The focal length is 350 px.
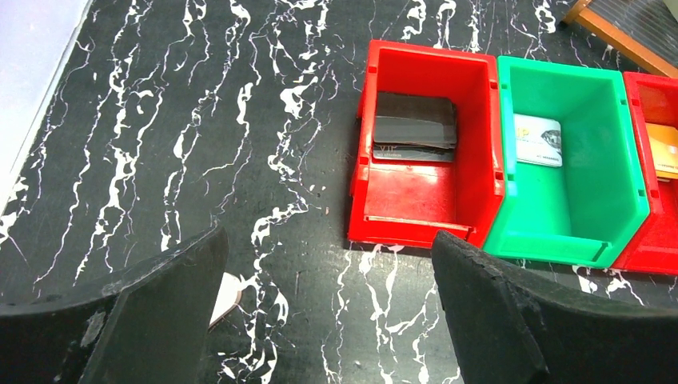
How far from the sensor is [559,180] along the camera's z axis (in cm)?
36.8

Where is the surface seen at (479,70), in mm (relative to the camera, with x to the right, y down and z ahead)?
(140, -120, 328)

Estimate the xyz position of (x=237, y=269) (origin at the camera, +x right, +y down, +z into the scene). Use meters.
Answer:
(-0.090, 0.069, 0.324)

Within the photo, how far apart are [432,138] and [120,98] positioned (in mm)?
338

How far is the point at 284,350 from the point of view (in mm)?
305

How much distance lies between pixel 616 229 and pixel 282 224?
29.9 centimetres

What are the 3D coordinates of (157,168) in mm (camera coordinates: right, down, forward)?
(-179, -28, 351)

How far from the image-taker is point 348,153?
1.205 ft

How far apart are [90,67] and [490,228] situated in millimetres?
450

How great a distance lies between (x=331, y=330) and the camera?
0.312m

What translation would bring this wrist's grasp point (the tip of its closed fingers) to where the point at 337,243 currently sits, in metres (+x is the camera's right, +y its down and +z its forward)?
(0.007, 0.029, 0.188)

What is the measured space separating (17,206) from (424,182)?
404 mm

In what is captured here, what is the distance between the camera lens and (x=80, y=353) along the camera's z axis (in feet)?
0.209

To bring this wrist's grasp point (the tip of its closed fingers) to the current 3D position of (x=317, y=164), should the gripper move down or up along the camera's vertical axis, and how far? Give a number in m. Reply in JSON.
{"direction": "up", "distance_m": 0.050}

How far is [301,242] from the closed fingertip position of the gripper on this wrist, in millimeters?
190

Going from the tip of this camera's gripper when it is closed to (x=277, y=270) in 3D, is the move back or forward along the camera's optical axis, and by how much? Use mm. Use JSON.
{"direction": "forward", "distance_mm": 177}

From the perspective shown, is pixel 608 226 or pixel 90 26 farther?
pixel 90 26

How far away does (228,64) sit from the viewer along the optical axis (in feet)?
1.292

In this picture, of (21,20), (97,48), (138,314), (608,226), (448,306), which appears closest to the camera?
(138,314)

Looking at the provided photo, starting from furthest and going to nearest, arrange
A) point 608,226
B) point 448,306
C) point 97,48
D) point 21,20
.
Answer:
point 97,48 → point 21,20 → point 608,226 → point 448,306

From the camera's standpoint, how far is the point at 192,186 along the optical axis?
347 mm

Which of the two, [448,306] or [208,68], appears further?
[208,68]

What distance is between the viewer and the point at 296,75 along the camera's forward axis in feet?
1.293

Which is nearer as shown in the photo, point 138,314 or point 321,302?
point 138,314

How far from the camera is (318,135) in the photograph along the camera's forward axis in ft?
1.220

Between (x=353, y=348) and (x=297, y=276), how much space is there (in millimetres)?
82

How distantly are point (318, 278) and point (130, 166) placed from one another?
222 mm
